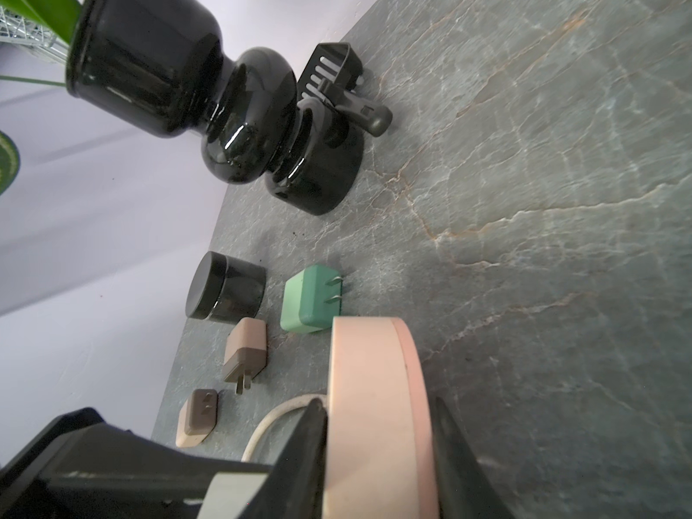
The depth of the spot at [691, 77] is 3.7 in.
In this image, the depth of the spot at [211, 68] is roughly 8.0 in.
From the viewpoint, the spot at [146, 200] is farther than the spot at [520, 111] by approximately 17.4 in.
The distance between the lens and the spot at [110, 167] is 22.4 in.
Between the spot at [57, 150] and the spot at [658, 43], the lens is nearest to the spot at [658, 43].
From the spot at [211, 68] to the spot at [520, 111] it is 7.8 in.
